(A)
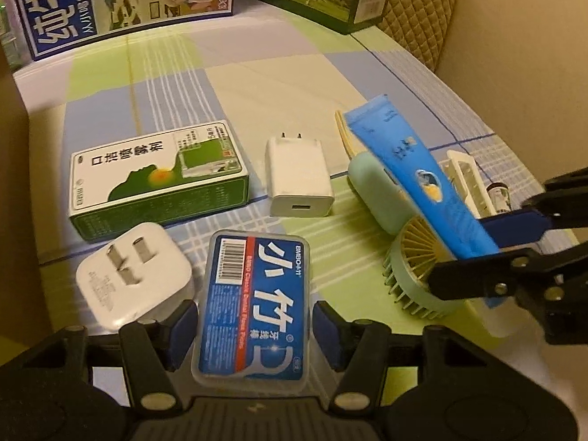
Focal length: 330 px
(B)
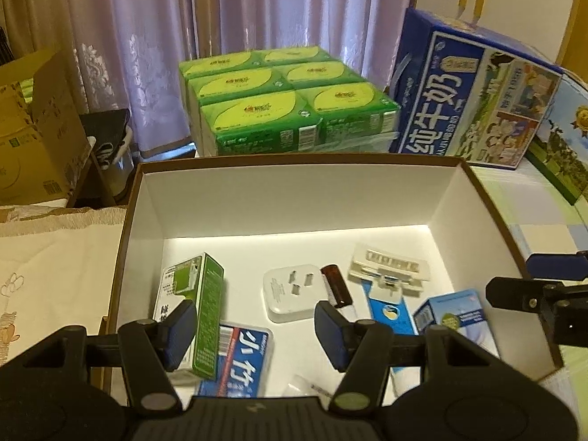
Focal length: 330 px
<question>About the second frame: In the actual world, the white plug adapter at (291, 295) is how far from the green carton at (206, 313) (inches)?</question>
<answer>about 3.3 inches</answer>
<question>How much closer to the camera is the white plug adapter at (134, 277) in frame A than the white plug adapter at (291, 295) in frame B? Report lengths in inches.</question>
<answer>5.7 inches</answer>
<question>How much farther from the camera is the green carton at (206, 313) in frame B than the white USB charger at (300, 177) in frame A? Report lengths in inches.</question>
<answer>2.3 inches</answer>
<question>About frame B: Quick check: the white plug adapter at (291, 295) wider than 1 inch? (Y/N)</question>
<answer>Y</answer>
